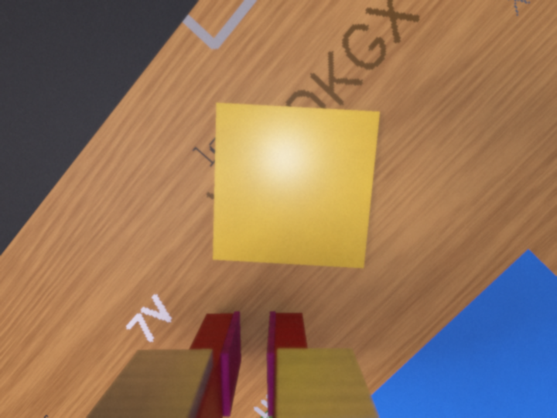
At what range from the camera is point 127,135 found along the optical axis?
0.367 feet

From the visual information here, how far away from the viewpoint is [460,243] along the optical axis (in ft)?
0.38

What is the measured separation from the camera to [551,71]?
107 millimetres

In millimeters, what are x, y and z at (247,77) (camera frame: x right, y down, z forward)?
(-10, -43, 108)

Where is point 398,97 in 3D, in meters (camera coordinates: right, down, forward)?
(0.040, -0.037, 0.109)

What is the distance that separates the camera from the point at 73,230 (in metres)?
0.12

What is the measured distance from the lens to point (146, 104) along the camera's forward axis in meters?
0.11

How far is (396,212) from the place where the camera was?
11.5 cm

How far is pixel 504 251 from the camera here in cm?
11.7

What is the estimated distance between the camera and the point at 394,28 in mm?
105
